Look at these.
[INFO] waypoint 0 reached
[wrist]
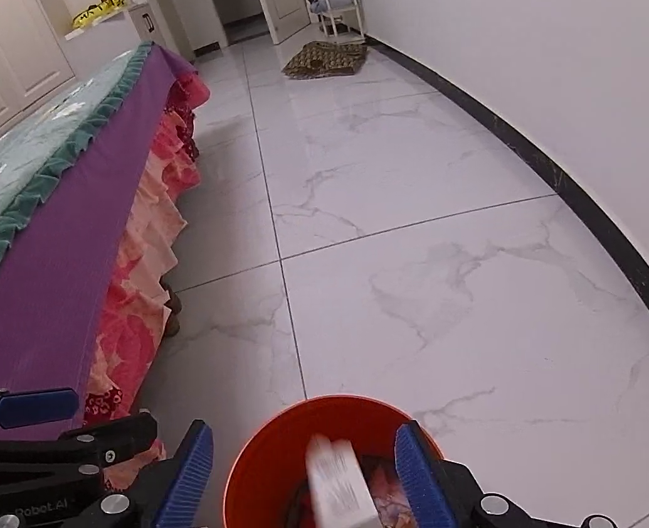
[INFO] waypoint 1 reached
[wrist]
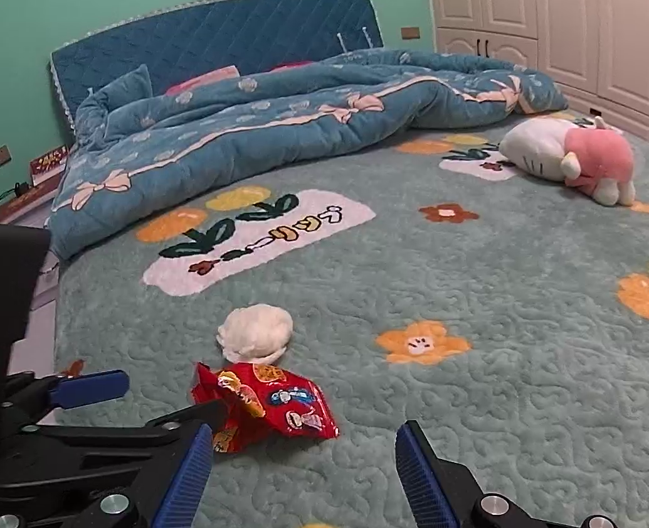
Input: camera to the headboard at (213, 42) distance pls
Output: 1634 mm
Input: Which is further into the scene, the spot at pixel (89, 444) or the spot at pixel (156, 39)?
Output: the spot at pixel (156, 39)
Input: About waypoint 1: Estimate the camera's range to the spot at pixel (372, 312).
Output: 397 mm
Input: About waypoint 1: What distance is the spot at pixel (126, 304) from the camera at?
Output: 463 mm
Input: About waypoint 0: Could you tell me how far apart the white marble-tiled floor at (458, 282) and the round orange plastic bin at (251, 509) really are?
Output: 605 mm
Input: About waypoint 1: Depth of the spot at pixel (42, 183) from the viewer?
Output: 1392 mm
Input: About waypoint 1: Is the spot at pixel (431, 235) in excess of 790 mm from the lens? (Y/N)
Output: N
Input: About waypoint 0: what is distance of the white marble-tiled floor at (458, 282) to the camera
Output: 784 mm
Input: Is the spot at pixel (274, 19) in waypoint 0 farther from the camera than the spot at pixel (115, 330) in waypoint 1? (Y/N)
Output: Y
